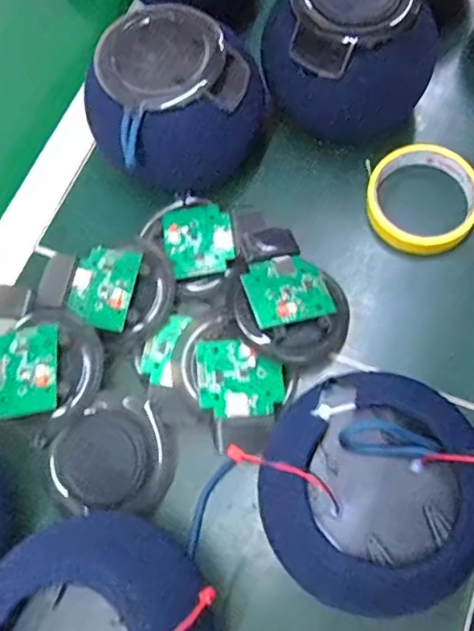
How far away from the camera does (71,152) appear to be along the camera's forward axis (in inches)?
18.13

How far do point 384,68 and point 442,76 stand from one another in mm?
119

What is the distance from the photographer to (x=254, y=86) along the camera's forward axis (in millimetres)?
441

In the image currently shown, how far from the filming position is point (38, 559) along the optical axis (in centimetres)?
32.3

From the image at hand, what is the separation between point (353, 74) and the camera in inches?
16.18

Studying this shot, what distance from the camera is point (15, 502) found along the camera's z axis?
0.392 metres

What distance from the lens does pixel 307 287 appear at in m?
0.414

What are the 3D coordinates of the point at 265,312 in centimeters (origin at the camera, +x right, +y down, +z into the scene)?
(2.1, -0.2, 39.8)

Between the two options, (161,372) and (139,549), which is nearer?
(139,549)

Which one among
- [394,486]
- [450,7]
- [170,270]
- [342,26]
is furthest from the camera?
[450,7]

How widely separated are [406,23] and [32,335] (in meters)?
0.353

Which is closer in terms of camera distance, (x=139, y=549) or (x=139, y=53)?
(x=139, y=549)

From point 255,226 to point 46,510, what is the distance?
25.2 centimetres

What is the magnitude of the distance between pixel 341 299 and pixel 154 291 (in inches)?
5.66

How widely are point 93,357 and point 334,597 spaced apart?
0.743 feet

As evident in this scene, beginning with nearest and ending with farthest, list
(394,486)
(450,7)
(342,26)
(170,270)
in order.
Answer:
(394,486) → (342,26) → (170,270) → (450,7)

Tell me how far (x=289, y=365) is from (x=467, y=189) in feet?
0.677

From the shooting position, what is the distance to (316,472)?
12.77 inches

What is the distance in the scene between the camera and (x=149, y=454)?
0.392m

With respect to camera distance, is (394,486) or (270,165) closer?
(394,486)

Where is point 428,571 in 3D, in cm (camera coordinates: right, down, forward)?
(10.3, 13.8, 29.7)

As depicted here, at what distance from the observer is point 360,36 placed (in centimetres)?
38.2

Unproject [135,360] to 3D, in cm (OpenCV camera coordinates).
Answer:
(-7.5, 3.3, 42.6)
